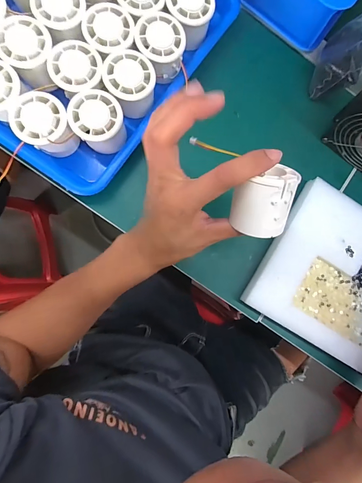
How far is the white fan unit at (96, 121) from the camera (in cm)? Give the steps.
Edges: (97, 89), (97, 152)
Real size ≈ 7.4 cm
Size in the image = 152 - 89 = 63 px
Focal length ≈ 300 px
Depth = focal length · real size / size in the image = 300 · 7.4 / 63 = 35.2 cm
